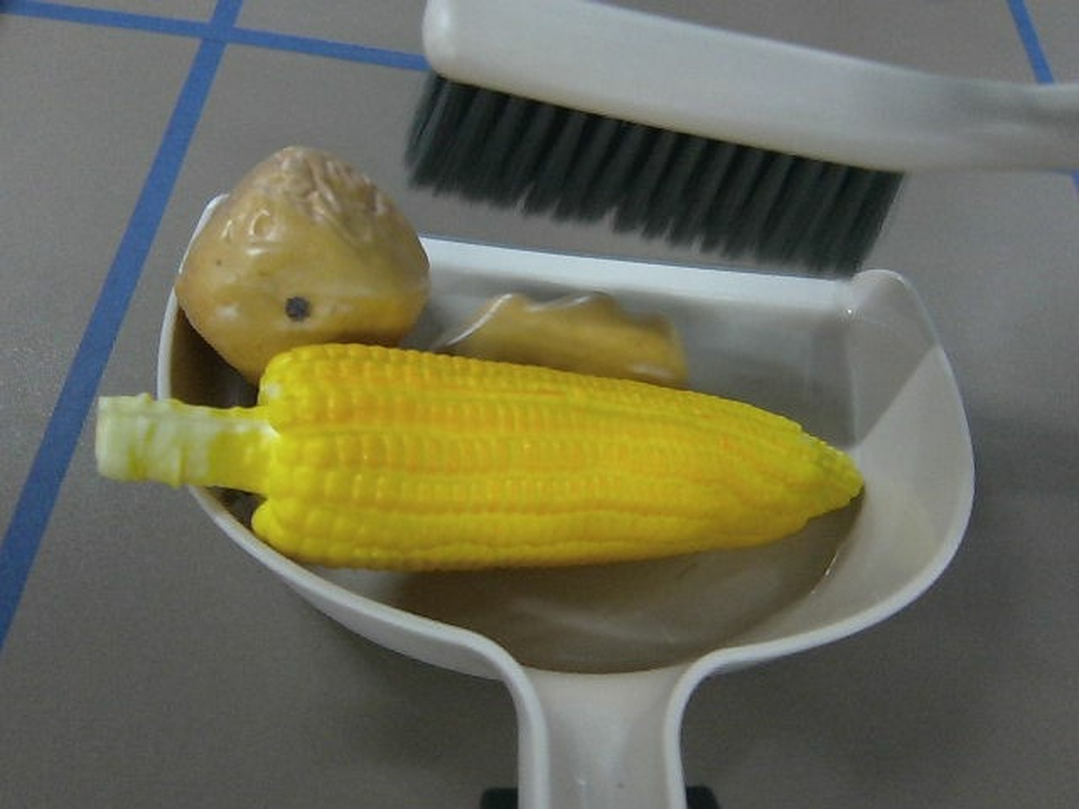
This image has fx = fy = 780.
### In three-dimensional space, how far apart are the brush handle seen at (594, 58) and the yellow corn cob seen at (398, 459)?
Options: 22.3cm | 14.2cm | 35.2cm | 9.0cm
9.0cm

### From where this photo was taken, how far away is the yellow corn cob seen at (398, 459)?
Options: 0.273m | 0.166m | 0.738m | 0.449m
0.166m

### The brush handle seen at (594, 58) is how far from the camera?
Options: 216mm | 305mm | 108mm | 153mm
153mm

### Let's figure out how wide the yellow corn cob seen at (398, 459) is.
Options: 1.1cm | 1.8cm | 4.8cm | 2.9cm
4.8cm

